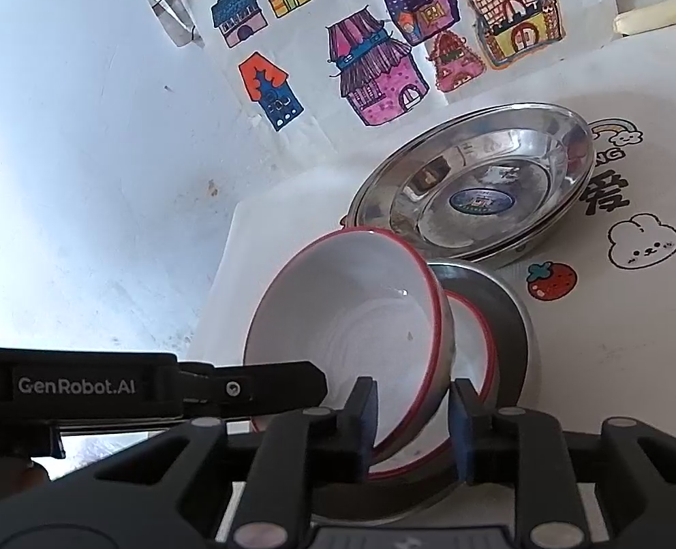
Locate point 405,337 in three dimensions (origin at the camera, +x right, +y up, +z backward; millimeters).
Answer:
(22, -20, -161)

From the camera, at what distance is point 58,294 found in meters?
0.680

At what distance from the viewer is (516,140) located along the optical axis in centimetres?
32.6

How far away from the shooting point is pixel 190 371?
0.144m

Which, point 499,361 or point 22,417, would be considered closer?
point 22,417

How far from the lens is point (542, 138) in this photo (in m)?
0.308

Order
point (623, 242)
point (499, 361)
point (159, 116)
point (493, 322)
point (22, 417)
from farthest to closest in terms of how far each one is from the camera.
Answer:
point (159, 116) > point (623, 242) > point (493, 322) > point (499, 361) > point (22, 417)

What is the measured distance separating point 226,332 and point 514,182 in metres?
0.237

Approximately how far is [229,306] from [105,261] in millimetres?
320

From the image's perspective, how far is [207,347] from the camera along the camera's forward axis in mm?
380

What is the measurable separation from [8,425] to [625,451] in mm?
148

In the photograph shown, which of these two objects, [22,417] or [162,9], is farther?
[162,9]

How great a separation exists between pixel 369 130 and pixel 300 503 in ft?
1.520

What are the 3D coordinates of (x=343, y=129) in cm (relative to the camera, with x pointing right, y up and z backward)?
(0.4, 14.5, -49.4)

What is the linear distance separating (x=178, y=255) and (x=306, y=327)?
1.567ft

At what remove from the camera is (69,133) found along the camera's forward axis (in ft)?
1.677

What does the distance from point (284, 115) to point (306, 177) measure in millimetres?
67

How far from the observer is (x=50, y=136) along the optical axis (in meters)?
0.514

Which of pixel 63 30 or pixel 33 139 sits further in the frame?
pixel 33 139

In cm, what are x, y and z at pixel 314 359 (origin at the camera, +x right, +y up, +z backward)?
(-0.9, -3.0, -17.7)

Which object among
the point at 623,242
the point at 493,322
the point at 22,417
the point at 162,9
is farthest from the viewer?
the point at 162,9

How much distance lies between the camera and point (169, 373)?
136 mm

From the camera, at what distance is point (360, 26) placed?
1.400 feet
